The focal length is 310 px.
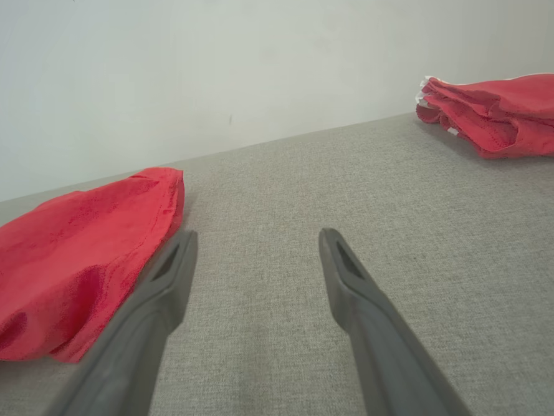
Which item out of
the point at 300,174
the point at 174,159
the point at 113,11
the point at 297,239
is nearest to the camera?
the point at 297,239

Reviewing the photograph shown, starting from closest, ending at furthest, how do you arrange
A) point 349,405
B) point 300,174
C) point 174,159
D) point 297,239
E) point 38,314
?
1. point 349,405
2. point 38,314
3. point 297,239
4. point 300,174
5. point 174,159

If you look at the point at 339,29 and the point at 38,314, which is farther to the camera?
the point at 339,29

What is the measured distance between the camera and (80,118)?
57.7cm

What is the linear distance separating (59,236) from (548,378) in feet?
1.019

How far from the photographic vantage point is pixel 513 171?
240mm

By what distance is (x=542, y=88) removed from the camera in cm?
29.6

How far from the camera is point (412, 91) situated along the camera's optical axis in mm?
536

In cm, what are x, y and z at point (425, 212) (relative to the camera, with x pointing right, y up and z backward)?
(10.7, -0.4, -22.1)

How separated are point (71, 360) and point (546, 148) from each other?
1.198 ft

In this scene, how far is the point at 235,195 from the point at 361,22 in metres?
0.379

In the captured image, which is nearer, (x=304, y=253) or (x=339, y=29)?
(x=304, y=253)

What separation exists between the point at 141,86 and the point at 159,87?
3.2cm

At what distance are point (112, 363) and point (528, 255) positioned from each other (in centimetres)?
21.5

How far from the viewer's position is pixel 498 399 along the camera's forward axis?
0.121 metres

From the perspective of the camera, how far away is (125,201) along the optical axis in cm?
25.9

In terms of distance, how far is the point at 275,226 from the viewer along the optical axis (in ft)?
0.794

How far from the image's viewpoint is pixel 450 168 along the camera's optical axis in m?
0.261

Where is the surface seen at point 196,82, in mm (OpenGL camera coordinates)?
(-139, 218, -540)

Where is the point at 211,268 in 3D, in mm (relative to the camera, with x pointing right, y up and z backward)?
(-47, -44, -217)

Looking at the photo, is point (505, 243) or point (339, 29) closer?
point (505, 243)

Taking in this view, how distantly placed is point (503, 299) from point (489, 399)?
0.056 metres

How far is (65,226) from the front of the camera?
0.766 ft
